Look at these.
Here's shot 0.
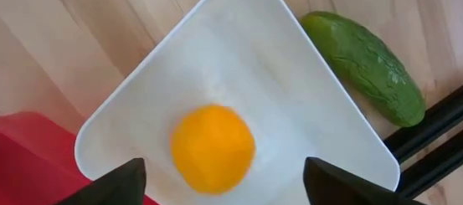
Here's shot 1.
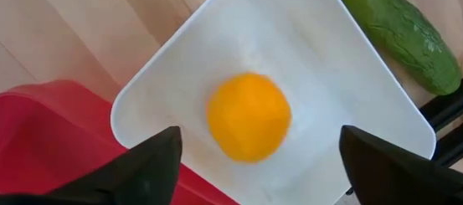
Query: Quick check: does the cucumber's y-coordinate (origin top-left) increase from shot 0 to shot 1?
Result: no
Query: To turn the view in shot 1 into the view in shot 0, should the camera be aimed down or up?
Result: up
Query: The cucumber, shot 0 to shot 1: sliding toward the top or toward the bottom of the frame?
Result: toward the top
